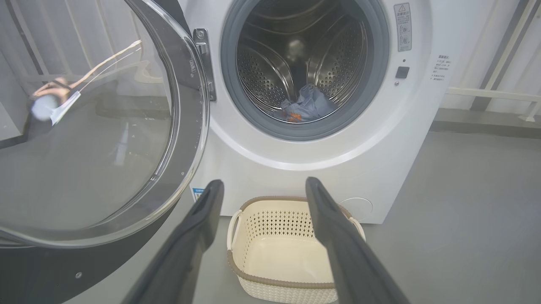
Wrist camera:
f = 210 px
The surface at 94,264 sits 9.7 inches from the camera.
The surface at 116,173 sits 10.0 inches from the camera.
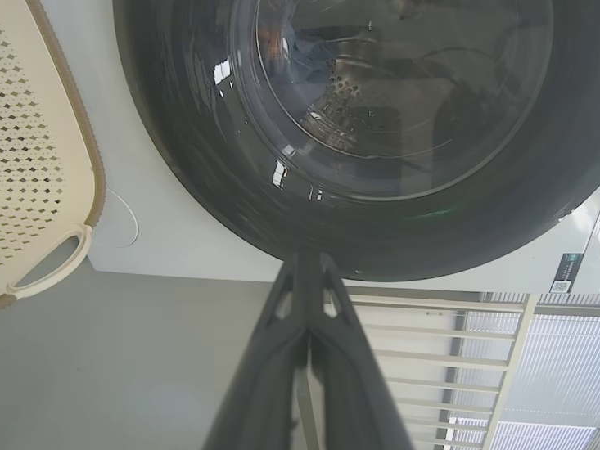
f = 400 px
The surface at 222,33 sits 13.9 inches from the camera.
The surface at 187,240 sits 20.7 inches from the camera.
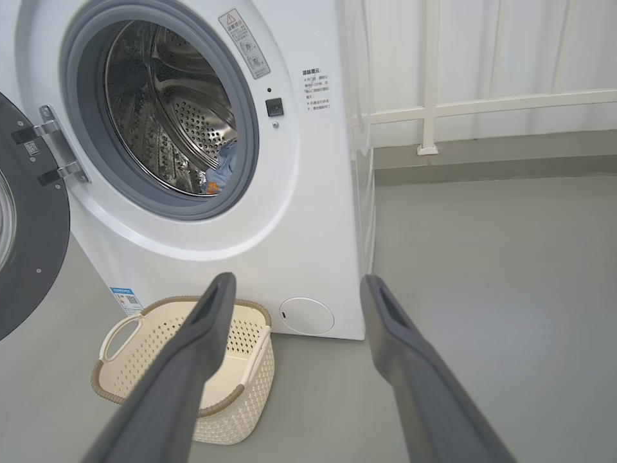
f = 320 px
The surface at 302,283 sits 21.1 inches from the camera.
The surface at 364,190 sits 22.0 inches from the camera.
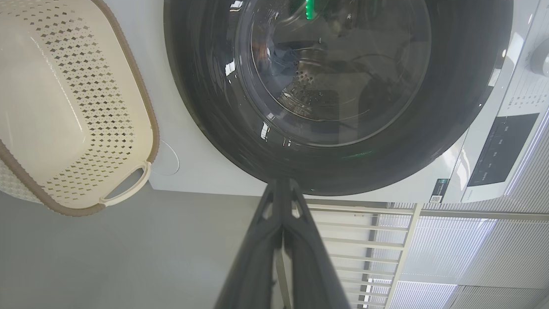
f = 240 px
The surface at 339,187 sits 16.7 inches from the camera.
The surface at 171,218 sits 28.6 inches from the camera.
